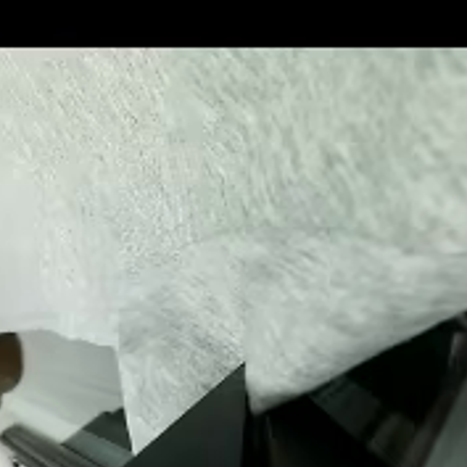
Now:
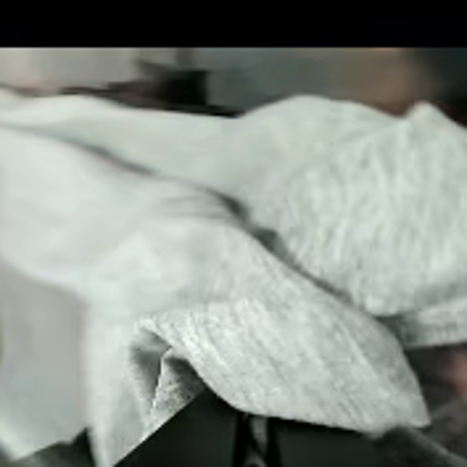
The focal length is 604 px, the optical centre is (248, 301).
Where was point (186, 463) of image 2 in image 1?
on the gripper
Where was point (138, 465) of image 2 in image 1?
on the gripper
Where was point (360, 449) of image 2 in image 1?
on the gripper
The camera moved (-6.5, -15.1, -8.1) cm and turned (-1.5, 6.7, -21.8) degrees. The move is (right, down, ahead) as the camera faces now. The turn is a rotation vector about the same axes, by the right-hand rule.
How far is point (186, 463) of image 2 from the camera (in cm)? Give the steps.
Same point in image 1: it moves with the camera, so can't triangulate
Depth by eye ≈ 13.0 cm
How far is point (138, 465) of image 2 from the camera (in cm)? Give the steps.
Same point in image 1: it moves with the camera, so can't triangulate
Depth by eye ≈ 12.8 cm
